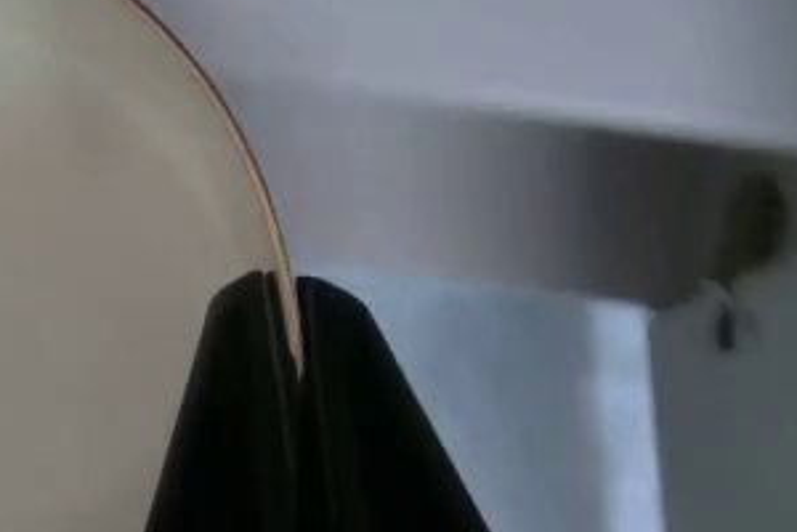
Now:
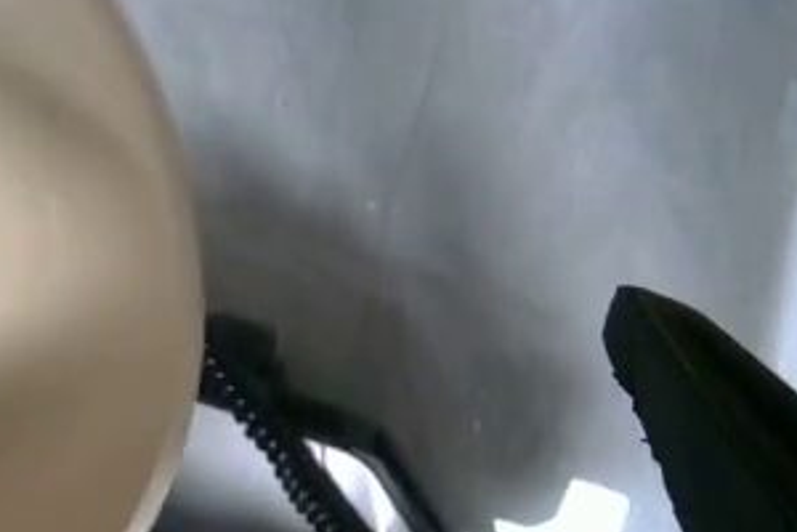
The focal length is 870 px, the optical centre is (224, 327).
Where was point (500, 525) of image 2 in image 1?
out of view
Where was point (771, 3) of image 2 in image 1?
[540, 316]
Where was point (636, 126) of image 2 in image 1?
[454, 424]
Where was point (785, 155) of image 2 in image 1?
[583, 440]
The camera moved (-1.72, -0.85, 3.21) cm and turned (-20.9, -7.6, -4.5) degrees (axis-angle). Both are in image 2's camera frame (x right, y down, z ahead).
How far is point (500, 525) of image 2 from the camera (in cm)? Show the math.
Same point in image 1: out of view, so can't triangulate
Estimated depth ≈ 74.7 cm
